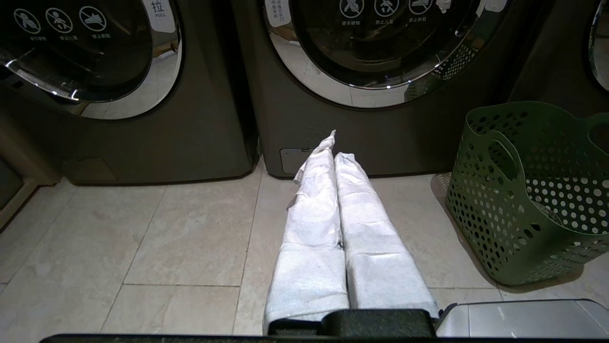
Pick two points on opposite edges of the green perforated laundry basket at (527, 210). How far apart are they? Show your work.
True size ≈ 46.0 cm
Endpoints: (527, 101), (527, 282)
Size in pixels = 282 - 101 = 181 px
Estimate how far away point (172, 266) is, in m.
0.87
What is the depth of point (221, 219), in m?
0.97
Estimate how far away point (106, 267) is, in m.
0.88
